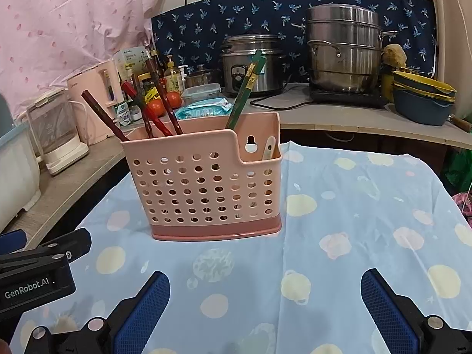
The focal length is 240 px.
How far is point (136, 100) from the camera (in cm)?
20.5
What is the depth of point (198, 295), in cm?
24.1
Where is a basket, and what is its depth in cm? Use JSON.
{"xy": [201, 186], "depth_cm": 26.1}
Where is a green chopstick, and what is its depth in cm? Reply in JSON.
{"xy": [259, 59], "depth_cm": 21.5}
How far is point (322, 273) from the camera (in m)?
0.256
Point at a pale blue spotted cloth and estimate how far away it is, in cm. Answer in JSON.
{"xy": [265, 349], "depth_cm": 19.2}
